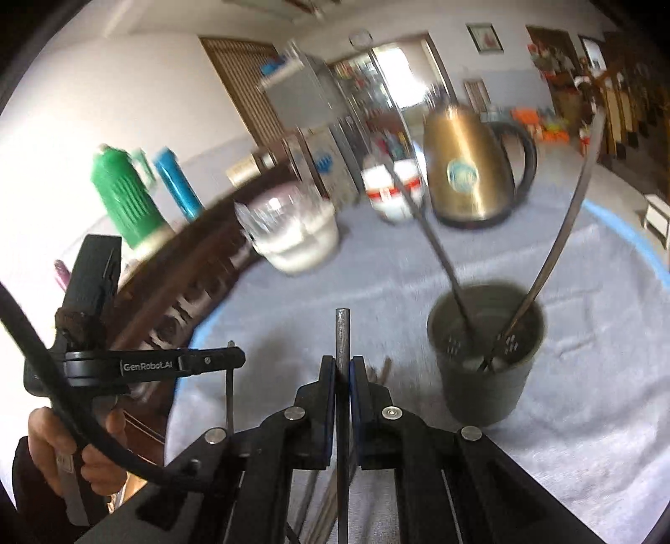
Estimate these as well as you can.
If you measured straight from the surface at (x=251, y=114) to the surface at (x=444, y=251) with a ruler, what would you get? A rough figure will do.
272 cm or so.
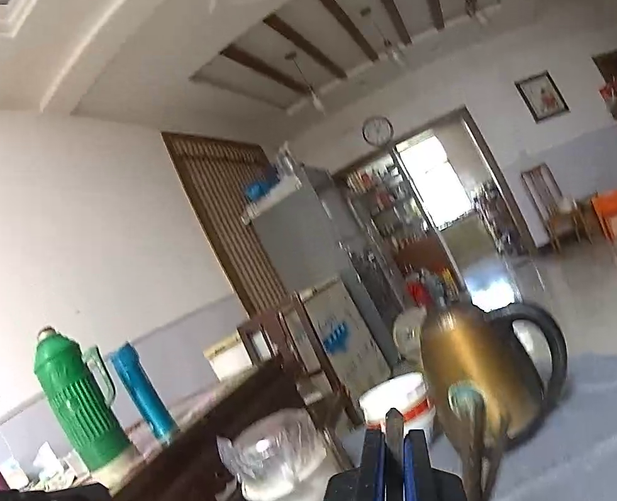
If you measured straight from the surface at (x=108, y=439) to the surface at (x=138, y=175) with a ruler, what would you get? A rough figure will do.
224 cm or so.
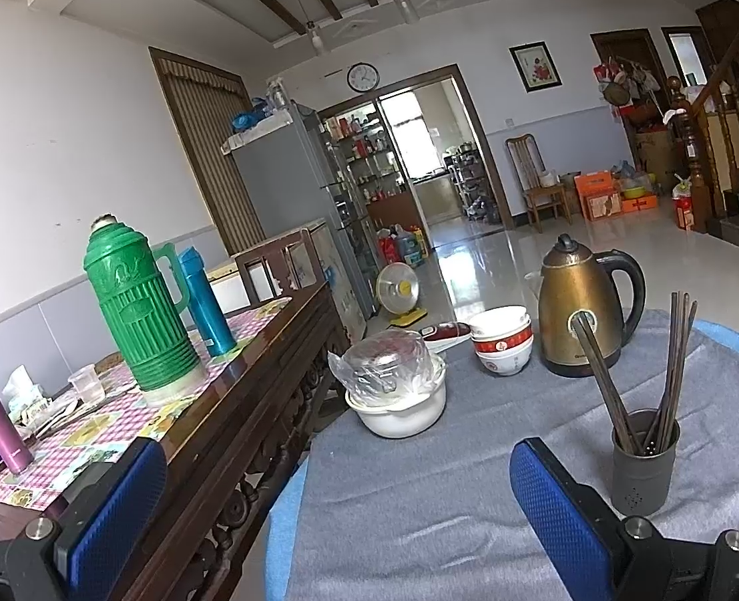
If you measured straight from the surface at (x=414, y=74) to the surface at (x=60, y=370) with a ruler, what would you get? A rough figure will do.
457 cm or so.
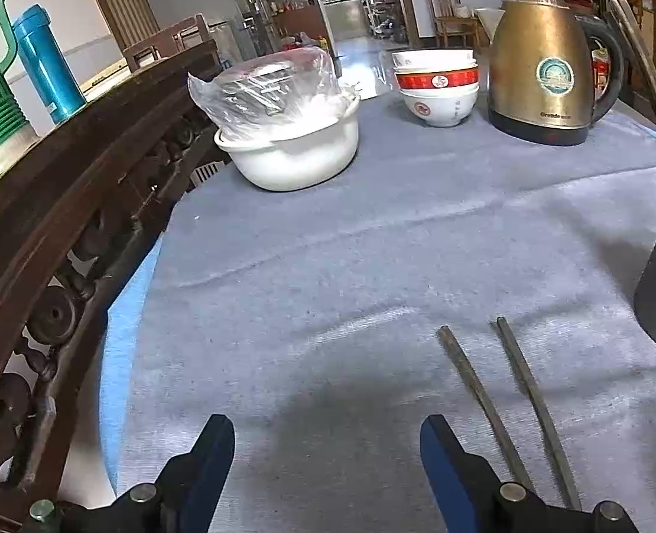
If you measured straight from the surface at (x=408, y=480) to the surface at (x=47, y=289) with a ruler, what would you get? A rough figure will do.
36 cm or so.
